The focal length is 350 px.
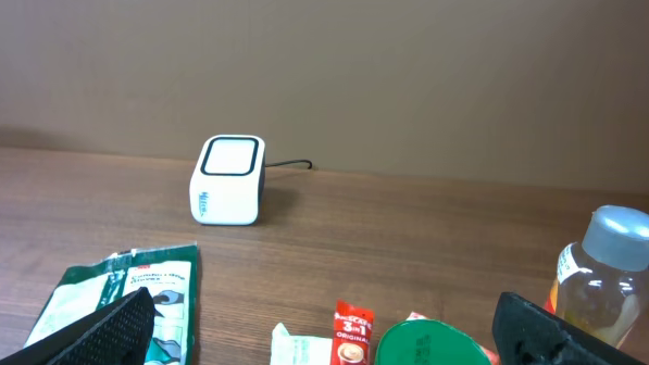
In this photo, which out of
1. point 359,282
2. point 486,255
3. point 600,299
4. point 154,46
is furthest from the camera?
point 154,46

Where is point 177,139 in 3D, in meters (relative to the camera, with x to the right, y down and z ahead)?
(-0.276, -0.081, 0.661)

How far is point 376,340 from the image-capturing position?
0.308 metres

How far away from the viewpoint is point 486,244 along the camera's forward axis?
0.439 meters

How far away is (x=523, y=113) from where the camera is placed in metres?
0.548

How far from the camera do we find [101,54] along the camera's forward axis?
607mm

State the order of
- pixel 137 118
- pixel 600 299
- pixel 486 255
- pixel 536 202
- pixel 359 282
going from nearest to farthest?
pixel 600 299
pixel 359 282
pixel 486 255
pixel 536 202
pixel 137 118

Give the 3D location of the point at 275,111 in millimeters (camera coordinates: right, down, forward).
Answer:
(-84, -123, 608)

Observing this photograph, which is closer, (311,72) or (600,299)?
(600,299)

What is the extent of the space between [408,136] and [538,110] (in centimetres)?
20.1

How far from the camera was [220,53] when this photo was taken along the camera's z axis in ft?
1.894

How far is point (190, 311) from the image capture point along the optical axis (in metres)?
0.321

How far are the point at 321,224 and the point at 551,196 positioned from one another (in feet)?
1.247

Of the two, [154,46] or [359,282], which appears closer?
[359,282]

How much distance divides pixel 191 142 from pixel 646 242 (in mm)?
640

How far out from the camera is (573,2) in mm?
473

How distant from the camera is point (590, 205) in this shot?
53.5 cm

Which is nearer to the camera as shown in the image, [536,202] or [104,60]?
[536,202]

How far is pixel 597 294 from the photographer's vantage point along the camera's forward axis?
22.4cm

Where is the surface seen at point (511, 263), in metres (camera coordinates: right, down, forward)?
(0.217, 0.094, 0.407)

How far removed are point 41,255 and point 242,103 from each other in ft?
1.166

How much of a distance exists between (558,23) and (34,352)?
2.042 ft

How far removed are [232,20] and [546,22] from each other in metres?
0.462
